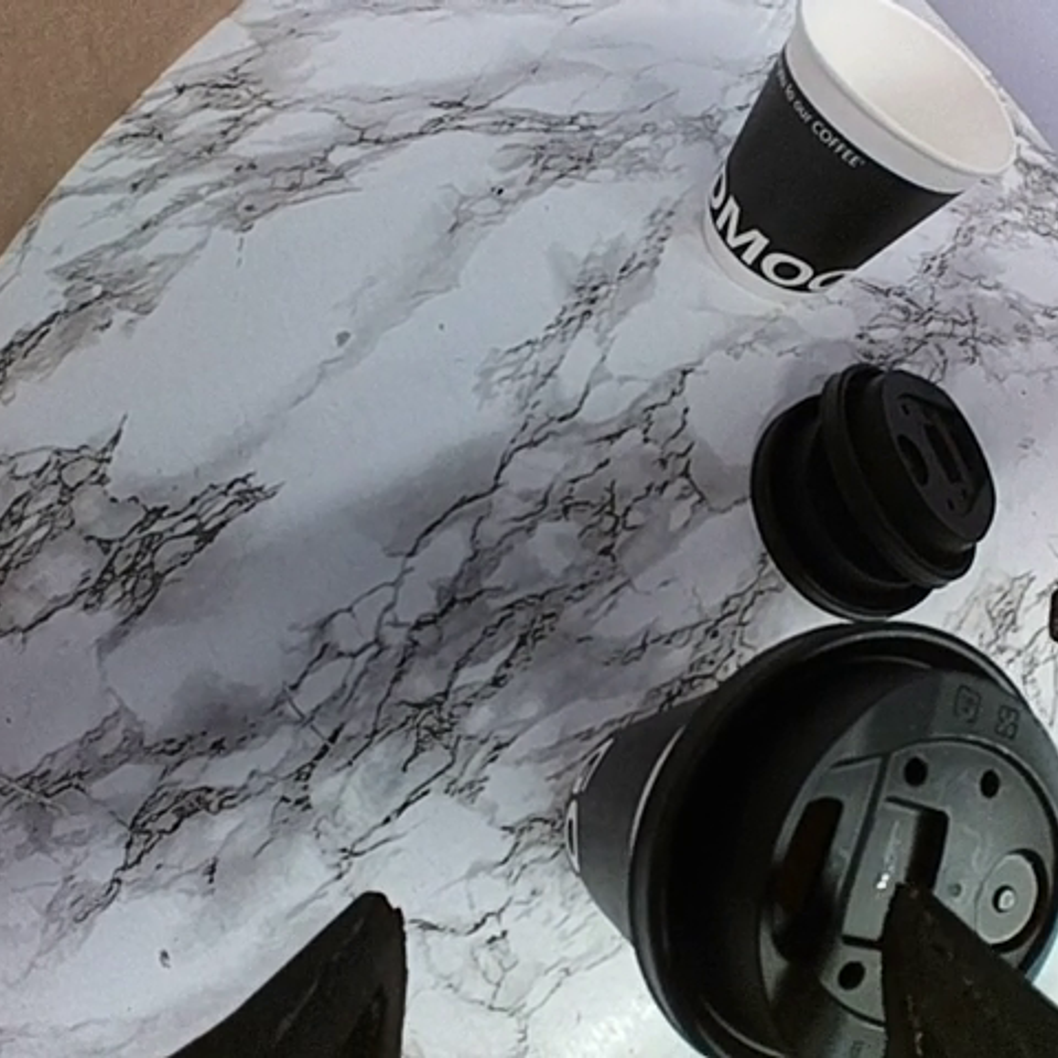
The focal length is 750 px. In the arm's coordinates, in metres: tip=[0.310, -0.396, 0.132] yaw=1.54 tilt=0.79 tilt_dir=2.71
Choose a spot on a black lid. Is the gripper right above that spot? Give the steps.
Black lid: pixel (869, 759)
Spot straight below the gripper: (606, 910)
Error right in the image: about 0.034 m
Error up in the image: about 0.022 m
Image right, in the arm's axes = (cos(yaw), sin(yaw)) = (cos(1.54), sin(1.54)) = (0.031, 1.000)
Image up, in the arm's axes = (-sin(yaw), cos(yaw)) = (-1.000, 0.031)
Move = error right * image right + error up * image up = 0.034 * (0.031, 1.000) + 0.022 * (-1.000, 0.031) = (-0.021, 0.035) m
Target = tip + move = (0.310, -0.396) + (-0.021, 0.035) = (0.289, -0.361) m
Distance to move = sqrt((-0.021)^2 + 0.035^2) = 0.041 m
Lined up (within 0.02 m)? 0.041 >= 0.02, so no
